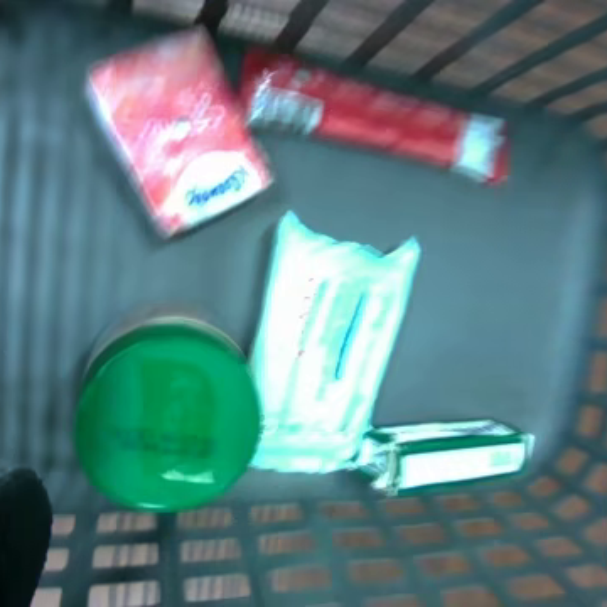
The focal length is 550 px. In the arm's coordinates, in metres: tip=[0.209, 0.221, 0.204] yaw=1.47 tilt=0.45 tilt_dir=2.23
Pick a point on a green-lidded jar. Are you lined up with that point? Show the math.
Green-lidded jar: pixel (169, 405)
Spot straight below the gripper: (231, 356)
Offset right in the image: about -0.021 m
Offset up in the image: about -0.016 m
Image right, in the arm's axes = (cos(yaw), sin(yaw)) = (cos(1.47), sin(1.47)) = (0.101, 0.995)
Image up, in the arm's axes = (-sin(yaw), cos(yaw)) = (-0.995, 0.101)
Move = offset right * image right + offset up * image up = -0.021 * (0.101, 0.995) + (-0.016) * (-0.995, 0.101) = (0.014, -0.023) m
New position = tip + move = (0.209, 0.221) + (0.014, -0.023) = (0.223, 0.198) m
Distance to move = sqrt(0.014^2 + (-0.023)^2) = 0.027 m
Lined up (within 0.02 m)? 0.027 >= 0.02, so no
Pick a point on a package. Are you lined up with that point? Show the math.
Package: pixel (338, 292)
Spot straight below the gripper: (231, 356)
Offset right in the image: about 0.060 m
Offset up in the image: about 0.013 m
Image right, in the arm's axes = (cos(yaw), sin(yaw)) = (cos(1.47), sin(1.47)) = (0.101, 0.995)
Image up, in the arm's axes = (-sin(yaw), cos(yaw)) = (-0.995, 0.101)
Move = offset right * image right + offset up * image up = 0.060 * (0.101, 0.995) + 0.013 * (-0.995, 0.101) = (-0.007, 0.061) m
New position = tip + move = (0.209, 0.221) + (-0.007, 0.061) = (0.202, 0.282) m
Distance to move = sqrt((-0.007)^2 + 0.061^2) = 0.061 m
Lined up (within 0.02 m)? 0.061 >= 0.02, so no
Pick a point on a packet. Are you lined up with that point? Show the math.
Packet: pixel (300, 100)
Spot straight below the gripper: (231, 356)
Offset right in the image: about 0.047 m
Offset up in the image: about 0.104 m
Image right, in the arm's axes = (cos(yaw), sin(yaw)) = (cos(1.47), sin(1.47)) = (0.101, 0.995)
Image up, in the arm's axes = (-sin(yaw), cos(yaw)) = (-0.995, 0.101)
Move = offset right * image right + offset up * image up = 0.047 * (0.101, 0.995) + 0.104 * (-0.995, 0.101) = (-0.099, 0.057) m
New position = tip + move = (0.209, 0.221) + (-0.099, 0.057) = (0.110, 0.278) m
Distance to move = sqrt((-0.099)^2 + 0.057^2) = 0.114 m
Lined up (within 0.02 m)? 0.114 >= 0.02, so no
